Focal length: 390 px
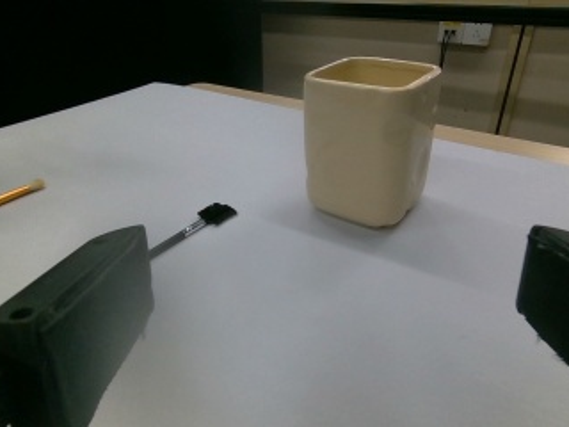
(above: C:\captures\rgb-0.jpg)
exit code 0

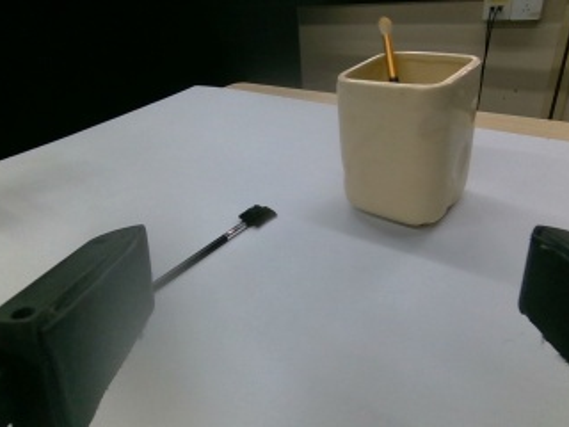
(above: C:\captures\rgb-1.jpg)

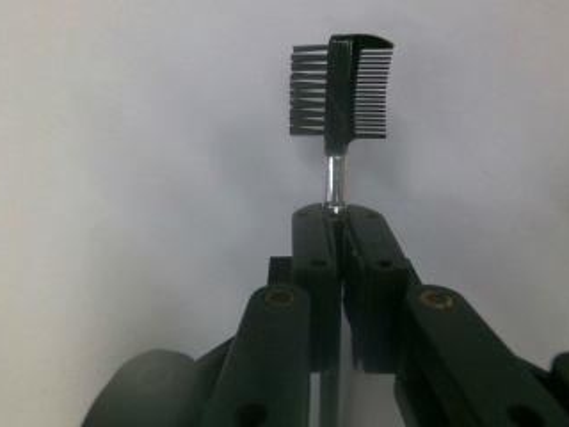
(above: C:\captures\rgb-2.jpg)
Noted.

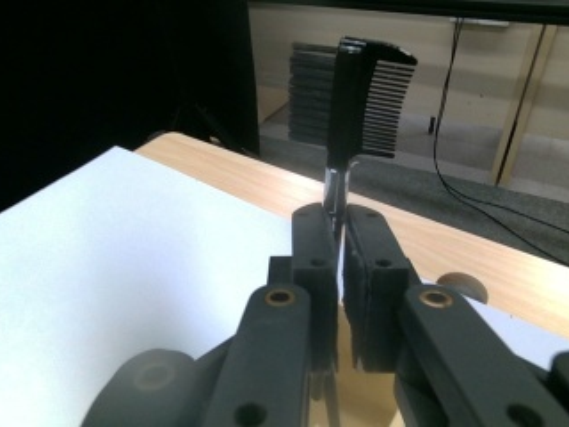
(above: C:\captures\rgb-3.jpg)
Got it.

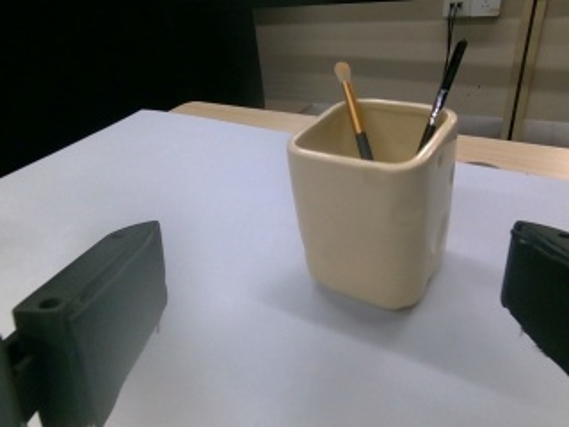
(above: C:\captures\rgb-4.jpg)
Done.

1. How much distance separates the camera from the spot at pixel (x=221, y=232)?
13.8 in.
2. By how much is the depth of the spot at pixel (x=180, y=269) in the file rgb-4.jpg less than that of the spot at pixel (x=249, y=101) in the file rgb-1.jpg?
11.4 in.
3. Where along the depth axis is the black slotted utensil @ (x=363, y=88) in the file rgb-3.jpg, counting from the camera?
3.2 in.
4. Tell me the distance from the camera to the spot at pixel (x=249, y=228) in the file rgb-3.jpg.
17.7 in.
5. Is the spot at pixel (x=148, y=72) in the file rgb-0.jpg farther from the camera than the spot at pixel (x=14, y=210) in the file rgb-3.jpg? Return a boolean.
True
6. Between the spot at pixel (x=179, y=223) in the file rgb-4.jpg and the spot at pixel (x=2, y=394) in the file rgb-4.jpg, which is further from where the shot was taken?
The spot at pixel (x=179, y=223) in the file rgb-4.jpg.
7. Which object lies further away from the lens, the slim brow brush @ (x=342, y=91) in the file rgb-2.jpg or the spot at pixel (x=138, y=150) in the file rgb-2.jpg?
The spot at pixel (x=138, y=150) in the file rgb-2.jpg.
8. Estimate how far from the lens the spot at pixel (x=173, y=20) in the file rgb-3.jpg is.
51.2 in.
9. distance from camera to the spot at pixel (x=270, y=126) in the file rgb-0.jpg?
19.7 in.
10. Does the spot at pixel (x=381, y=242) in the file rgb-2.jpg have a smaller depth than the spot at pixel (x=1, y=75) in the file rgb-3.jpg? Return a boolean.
True
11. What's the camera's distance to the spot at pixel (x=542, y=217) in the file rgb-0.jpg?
11.8 in.
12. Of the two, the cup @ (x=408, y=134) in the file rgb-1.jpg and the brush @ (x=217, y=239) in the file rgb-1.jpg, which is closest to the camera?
The cup.
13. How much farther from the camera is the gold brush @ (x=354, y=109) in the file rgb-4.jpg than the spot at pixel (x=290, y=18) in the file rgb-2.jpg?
5.2 in.
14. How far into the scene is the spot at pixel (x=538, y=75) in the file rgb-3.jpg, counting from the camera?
45.7 in.
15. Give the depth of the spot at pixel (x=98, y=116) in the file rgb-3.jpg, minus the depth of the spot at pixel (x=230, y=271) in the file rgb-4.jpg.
37.3 in.
